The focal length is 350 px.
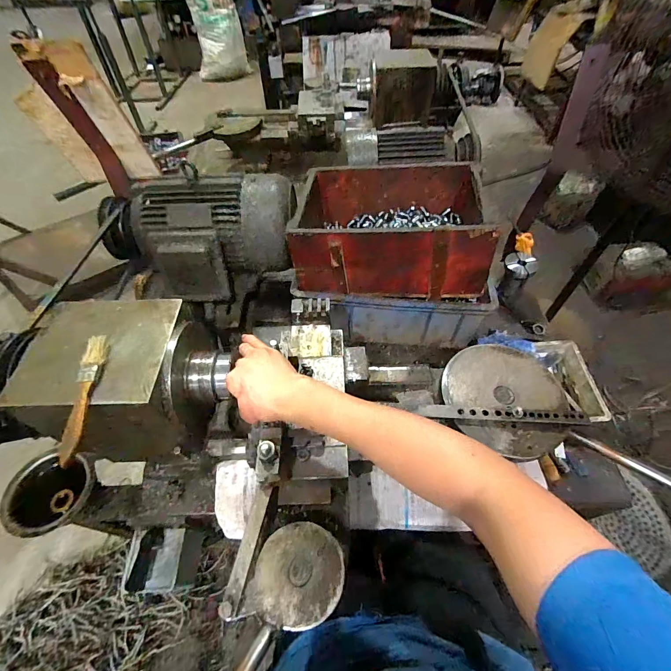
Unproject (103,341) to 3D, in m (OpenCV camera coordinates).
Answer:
(-0.284, 0.007, 0.428)

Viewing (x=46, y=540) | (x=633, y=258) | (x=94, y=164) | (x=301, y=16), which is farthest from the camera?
(x=301, y=16)

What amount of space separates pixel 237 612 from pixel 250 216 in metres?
0.61

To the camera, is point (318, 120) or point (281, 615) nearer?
point (281, 615)

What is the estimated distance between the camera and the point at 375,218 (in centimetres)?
79.3

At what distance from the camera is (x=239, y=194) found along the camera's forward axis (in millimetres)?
665

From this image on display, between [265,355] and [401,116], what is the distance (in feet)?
3.41

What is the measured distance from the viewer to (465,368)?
1.897 ft

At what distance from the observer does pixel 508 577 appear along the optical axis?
0.25 metres

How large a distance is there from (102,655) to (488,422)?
4.126 ft

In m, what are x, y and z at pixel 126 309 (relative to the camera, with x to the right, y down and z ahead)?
(-0.279, -0.035, 0.467)

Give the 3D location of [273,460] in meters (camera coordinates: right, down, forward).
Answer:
(-0.072, 0.145, 0.404)

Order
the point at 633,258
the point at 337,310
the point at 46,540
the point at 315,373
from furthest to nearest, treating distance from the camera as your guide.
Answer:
the point at 633,258
the point at 46,540
the point at 337,310
the point at 315,373

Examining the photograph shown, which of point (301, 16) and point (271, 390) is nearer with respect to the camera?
point (271, 390)

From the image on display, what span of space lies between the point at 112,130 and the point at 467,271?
2.665 ft

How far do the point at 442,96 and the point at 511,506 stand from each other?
47.92 inches

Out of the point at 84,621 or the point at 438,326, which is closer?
the point at 438,326

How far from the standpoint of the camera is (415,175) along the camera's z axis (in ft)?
2.51

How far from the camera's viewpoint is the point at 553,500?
26.2 cm

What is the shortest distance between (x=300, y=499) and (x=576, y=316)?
6.551 ft

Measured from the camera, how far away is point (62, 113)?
71.5 cm

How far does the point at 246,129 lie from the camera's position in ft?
3.98

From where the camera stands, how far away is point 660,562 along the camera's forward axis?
3.851 feet
